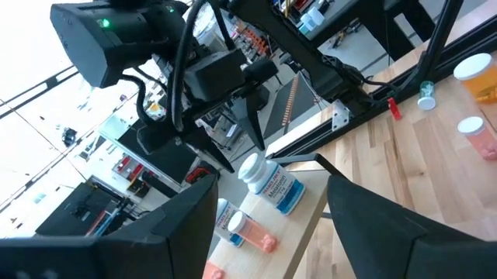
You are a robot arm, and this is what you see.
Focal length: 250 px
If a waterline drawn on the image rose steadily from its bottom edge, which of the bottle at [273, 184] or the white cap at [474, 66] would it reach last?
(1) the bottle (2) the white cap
(2)
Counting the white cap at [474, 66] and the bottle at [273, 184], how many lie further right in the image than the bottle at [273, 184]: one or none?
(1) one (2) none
(1)
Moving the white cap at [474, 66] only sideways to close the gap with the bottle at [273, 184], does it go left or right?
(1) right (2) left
(2)
